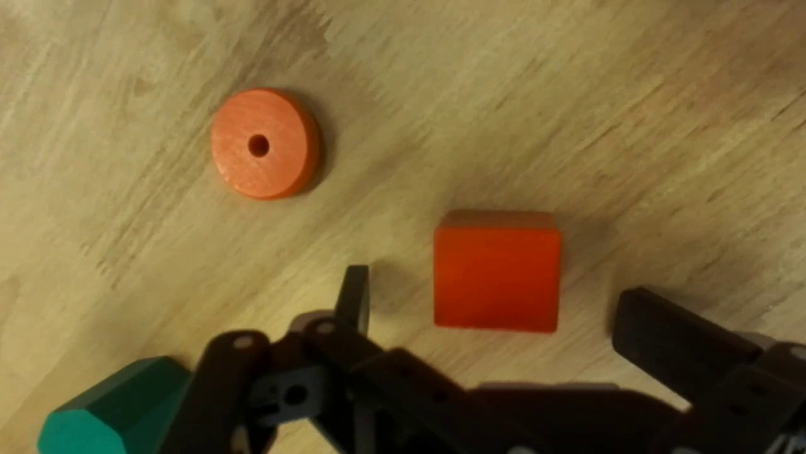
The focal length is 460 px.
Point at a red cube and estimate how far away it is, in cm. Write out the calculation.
Pixel: (497, 279)
Edge pixels: (433, 268), (560, 273)
Span in pixels = sqrt((560 - 433)^2 + (273 - 268)^2) = 127 px
Actual span ≈ 3.3 cm
Distance from the camera = focal length * actual span / span in pixels = 460 * 3.3 / 127 = 12.0 cm
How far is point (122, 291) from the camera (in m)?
0.187
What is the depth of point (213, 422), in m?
0.084
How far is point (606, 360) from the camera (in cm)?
15.3
